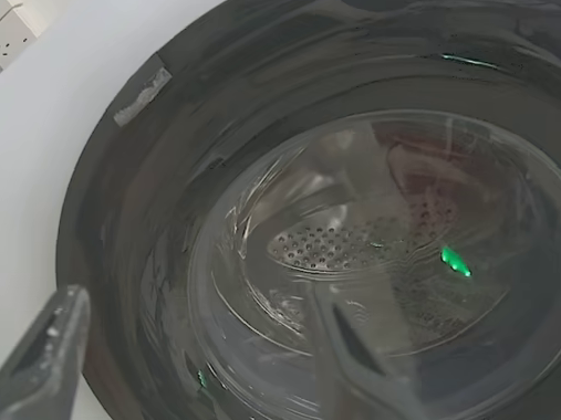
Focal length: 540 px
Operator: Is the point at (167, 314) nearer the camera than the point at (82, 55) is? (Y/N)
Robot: N
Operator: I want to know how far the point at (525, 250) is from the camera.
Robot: The depth is 0.450m.
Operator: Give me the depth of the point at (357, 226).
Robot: That's 0.478m.
